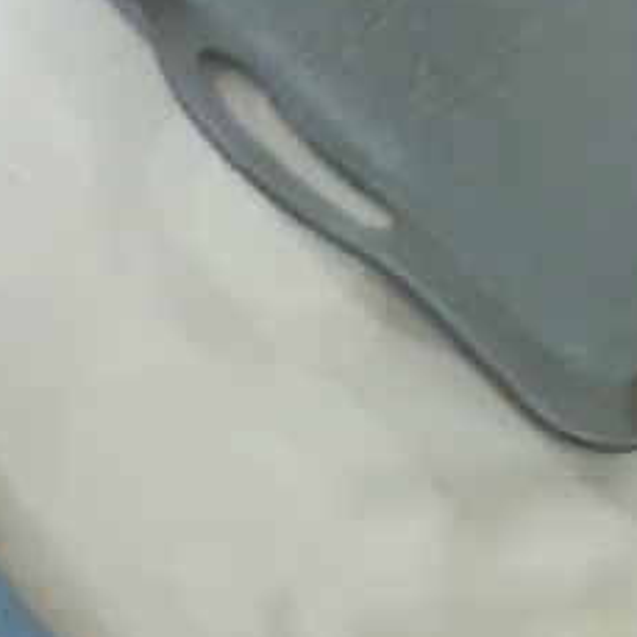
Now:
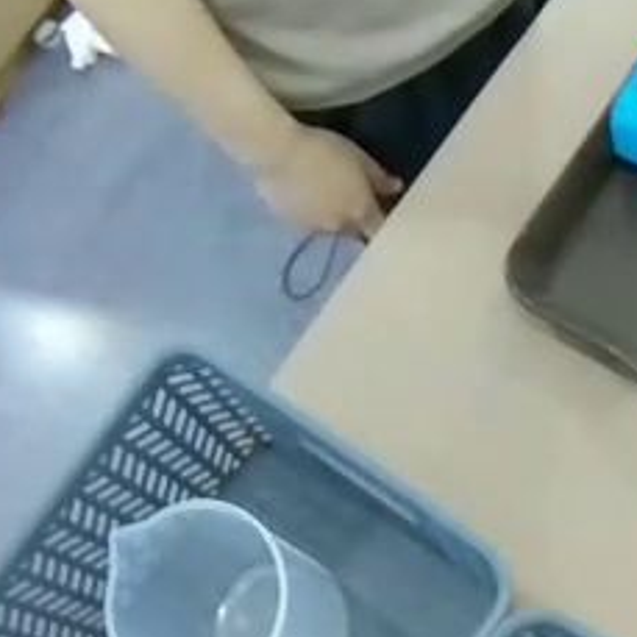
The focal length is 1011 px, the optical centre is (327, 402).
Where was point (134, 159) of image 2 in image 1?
out of view
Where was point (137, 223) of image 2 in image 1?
out of view
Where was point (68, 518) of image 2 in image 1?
out of view
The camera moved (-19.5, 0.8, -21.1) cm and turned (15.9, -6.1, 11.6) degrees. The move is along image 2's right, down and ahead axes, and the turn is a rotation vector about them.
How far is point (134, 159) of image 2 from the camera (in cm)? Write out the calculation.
In image 1: out of view, so can't triangulate
Depth by eye ≈ 196.0 cm
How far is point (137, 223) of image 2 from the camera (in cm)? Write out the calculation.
In image 1: out of view, so can't triangulate
Depth by eye ≈ 189.1 cm
